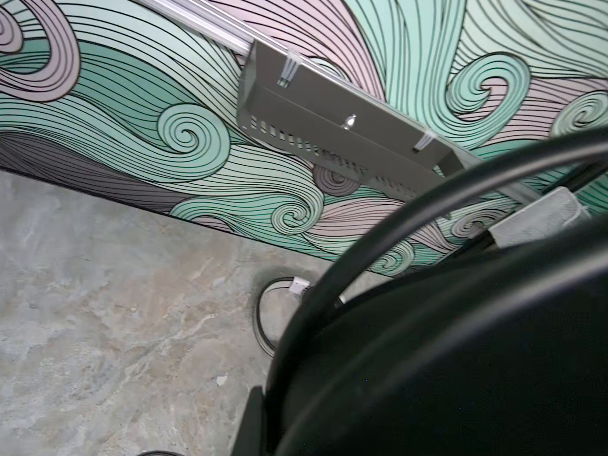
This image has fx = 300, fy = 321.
Prompt: How far into the scene is the point at (19, 376), counting from the camera? A rough figure will do. Reply in plain English.
Response: Along the camera's viewing axis, the point at (19, 376) is 363 millimetres out.

Prompt: Estimate the real-world distance between the point at (186, 286) and the point at (469, 60). A rough figure will do. Reply in plain English.
Response: Straight-line distance, the point at (186, 286) to the point at (469, 60): 613 millimetres.

Prompt: Compute the depth of the point at (295, 450) in camera coordinates. A rough figure will do. Reply in plain English.
Response: Seen from the camera, the point at (295, 450) lies at a depth of 67 millimetres.

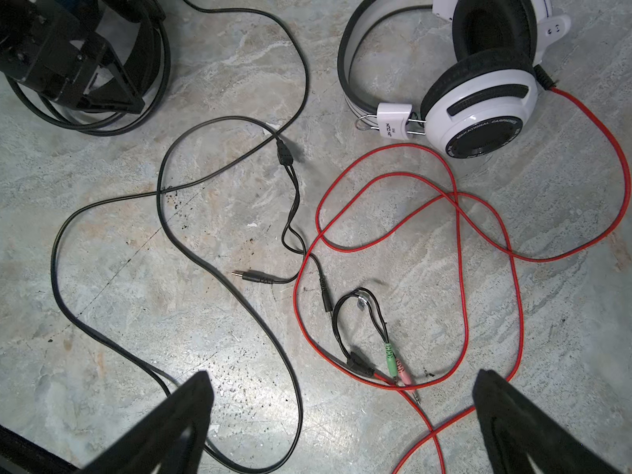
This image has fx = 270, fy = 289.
Prompt: How far into the scene is the point at (577, 46), counting from the camera? A rough figure will do. Reply in plain English.
Response: Along the camera's viewing axis, the point at (577, 46) is 284 millimetres out.

Prompt: Estimate the real-world distance between the point at (601, 167) and the point at (505, 217). A rough figure will do. Reply in plain English.
Response: Straight-line distance, the point at (601, 167) to the point at (505, 217): 120 millimetres.

Prompt: Compute the depth of the point at (363, 229) in camera coordinates. A rough figure will do. Reply in plain English.
Response: Seen from the camera, the point at (363, 229) lies at a depth of 295 millimetres.

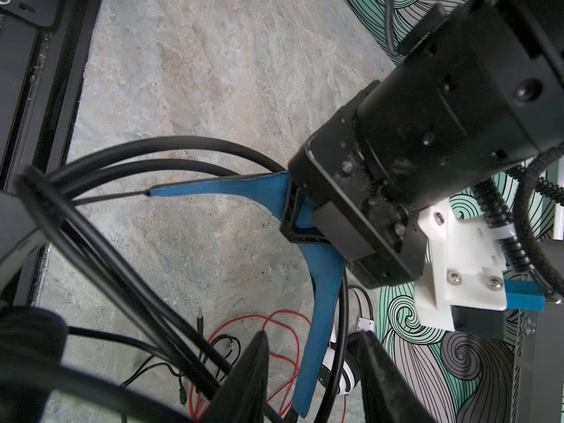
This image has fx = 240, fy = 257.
Prompt: How far into the scene is the point at (258, 25), counting from the camera? A rough figure will do. Reply in plain English.
Response: Along the camera's viewing axis, the point at (258, 25) is 409 millimetres out.

Prompt: Estimate the real-world distance between the point at (128, 56) and the point at (333, 281). A rough figure will do. Reply in plain English.
Response: Straight-line distance, the point at (128, 56) to the point at (333, 281): 347 millimetres.

Prompt: Compute the depth of the point at (128, 56) in camera coordinates. A rough figure will do. Reply in plain English.
Response: Seen from the camera, the point at (128, 56) lies at a depth of 313 millimetres.

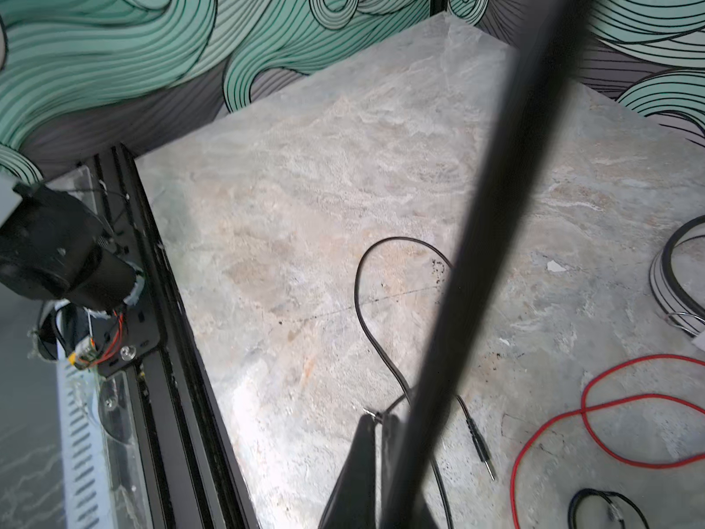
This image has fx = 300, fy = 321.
Prompt: How far into the scene is the point at (47, 150), counting from the camera? A rough figure will do. Reply in plain English.
Response: Along the camera's viewing axis, the point at (47, 150) is 541 millimetres out.

Prompt: Estimate the real-world distance between the point at (658, 340) and the point at (272, 255). A rough figure will do. Reply in plain English.
Response: Straight-line distance, the point at (658, 340) to the point at (272, 255): 451 millimetres.

Prompt: Compute the depth of the point at (658, 340) in camera coordinates. A rough figure will do. Reply in plain English.
Response: Seen from the camera, the point at (658, 340) lies at a depth of 284 millimetres.

